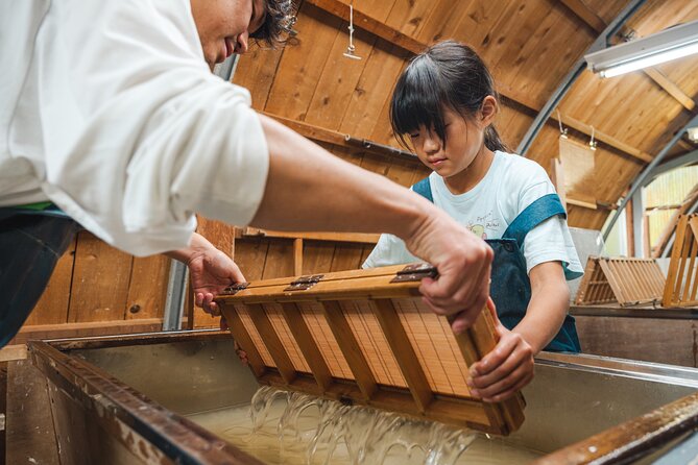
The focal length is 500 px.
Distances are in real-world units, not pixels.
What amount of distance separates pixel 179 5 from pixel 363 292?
2.12 ft

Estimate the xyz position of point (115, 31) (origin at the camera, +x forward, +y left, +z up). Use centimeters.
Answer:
(68, 32, 27)

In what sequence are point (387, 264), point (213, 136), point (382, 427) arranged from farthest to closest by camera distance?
point (387, 264) → point (382, 427) → point (213, 136)

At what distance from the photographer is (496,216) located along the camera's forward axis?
1.71m

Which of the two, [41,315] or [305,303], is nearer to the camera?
[305,303]

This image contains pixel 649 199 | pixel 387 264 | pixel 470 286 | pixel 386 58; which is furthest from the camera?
pixel 649 199

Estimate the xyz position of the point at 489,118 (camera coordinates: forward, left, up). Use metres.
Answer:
(1.78, -0.50, 0.41)

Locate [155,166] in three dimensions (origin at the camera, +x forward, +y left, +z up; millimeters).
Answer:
(629, 244, 84)

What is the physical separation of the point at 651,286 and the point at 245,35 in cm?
551

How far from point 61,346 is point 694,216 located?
4.83 meters

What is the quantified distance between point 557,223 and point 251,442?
4.08 ft

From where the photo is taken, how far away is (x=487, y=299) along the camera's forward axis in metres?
0.92

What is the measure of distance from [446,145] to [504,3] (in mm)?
3721

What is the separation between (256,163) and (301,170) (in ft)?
0.21

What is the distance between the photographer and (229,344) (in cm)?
227

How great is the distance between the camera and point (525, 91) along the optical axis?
5.50m

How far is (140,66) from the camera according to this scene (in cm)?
66

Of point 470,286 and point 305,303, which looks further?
point 305,303

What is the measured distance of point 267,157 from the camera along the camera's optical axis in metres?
0.66

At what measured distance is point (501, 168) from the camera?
1.77m

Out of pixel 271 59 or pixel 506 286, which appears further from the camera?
pixel 271 59

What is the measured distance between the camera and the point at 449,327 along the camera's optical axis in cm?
100

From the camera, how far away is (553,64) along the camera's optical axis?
559cm
